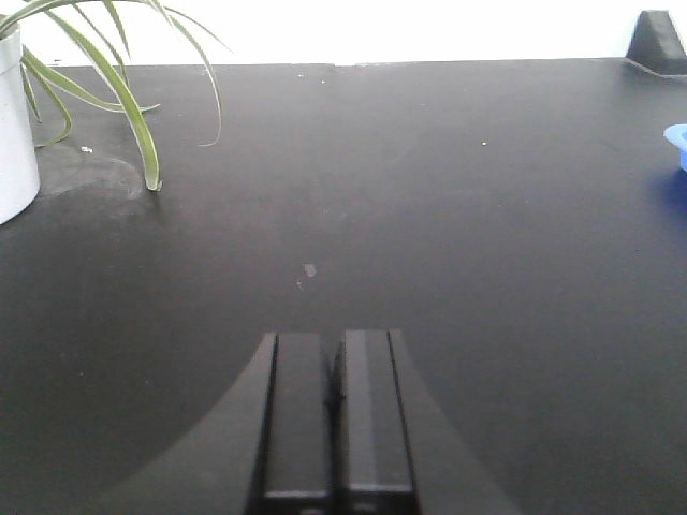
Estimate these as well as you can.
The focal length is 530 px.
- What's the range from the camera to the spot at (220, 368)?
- 11.9 in
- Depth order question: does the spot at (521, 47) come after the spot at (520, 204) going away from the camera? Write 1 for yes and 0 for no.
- 1
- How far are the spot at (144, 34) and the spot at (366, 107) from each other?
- 14.3 in
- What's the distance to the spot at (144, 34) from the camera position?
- 30.4 in
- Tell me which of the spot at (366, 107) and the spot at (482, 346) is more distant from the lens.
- the spot at (366, 107)
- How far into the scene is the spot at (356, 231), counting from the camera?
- 16.6 in
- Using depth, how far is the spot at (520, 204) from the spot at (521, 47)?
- 18.6 in
